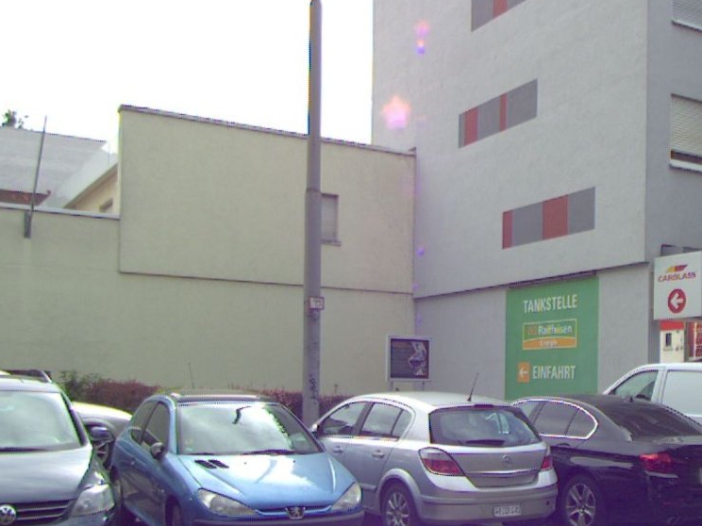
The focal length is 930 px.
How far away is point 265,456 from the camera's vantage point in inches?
313

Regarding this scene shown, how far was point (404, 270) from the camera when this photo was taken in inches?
1050

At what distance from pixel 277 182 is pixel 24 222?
253 inches

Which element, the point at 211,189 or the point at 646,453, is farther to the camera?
the point at 211,189

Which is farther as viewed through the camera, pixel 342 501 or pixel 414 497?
pixel 414 497

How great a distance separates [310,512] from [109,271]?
16505 mm

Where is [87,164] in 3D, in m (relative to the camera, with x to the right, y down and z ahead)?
(-7.77, -2.73, 28.78)

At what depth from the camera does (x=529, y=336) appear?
21.5m

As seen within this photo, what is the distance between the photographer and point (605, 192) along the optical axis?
19405 millimetres

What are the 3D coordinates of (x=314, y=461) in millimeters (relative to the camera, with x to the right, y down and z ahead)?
(-314, 1633, 7882)

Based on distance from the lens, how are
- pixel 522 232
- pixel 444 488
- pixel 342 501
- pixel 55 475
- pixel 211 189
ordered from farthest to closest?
pixel 211 189
pixel 522 232
pixel 444 488
pixel 342 501
pixel 55 475

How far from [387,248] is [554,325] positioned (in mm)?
6986

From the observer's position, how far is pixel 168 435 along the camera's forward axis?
8.39m

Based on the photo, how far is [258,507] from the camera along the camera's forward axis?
7490 millimetres

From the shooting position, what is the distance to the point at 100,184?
28.7 meters

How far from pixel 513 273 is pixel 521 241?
793 mm

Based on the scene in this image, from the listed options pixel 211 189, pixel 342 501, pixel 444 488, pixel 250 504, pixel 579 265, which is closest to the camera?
pixel 250 504

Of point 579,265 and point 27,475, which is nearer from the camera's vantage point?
point 27,475

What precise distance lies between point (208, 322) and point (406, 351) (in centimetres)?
821

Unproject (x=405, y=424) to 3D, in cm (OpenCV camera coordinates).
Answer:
(54, 153, 905)

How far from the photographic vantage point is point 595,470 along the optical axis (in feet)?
30.8

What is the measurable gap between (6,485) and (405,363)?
11253mm

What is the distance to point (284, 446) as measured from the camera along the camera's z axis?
8281 mm
